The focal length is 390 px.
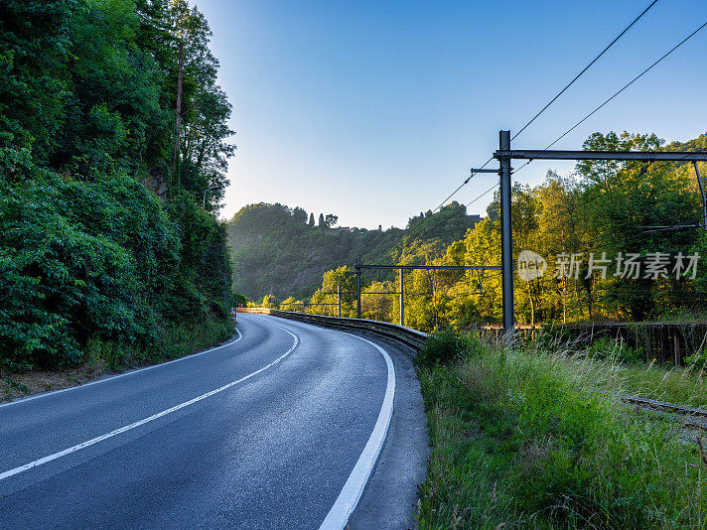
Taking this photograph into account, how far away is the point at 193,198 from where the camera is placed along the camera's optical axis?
21413 millimetres

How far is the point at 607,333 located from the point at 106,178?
84.5 feet

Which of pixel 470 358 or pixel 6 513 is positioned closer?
pixel 6 513

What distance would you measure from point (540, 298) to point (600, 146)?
1635 centimetres

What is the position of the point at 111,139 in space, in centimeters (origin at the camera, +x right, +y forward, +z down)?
(-991, 1577, -513)

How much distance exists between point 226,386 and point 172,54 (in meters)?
25.2

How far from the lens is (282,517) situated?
10.7 feet

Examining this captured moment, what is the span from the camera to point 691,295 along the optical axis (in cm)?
3257

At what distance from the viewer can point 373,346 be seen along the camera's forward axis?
17.1m

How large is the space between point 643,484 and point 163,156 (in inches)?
946

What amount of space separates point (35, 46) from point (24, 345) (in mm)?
8923

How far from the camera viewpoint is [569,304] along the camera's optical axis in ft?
127

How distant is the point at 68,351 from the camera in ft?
29.5

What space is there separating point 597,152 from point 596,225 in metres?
27.5

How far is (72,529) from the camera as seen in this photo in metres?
2.98

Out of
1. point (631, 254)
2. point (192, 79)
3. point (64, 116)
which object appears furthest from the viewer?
point (631, 254)

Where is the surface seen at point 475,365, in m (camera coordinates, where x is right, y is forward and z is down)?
(2.29, 7.52, 1.91)

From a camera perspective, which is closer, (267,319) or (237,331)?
(237,331)

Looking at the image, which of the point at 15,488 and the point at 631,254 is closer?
the point at 15,488

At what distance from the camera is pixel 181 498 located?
353 cm

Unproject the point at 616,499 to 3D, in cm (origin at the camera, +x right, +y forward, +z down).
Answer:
(206, 317, 185)

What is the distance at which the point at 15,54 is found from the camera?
10798mm

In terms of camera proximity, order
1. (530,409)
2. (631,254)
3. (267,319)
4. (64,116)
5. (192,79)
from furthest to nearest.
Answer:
(267,319), (631,254), (192,79), (64,116), (530,409)
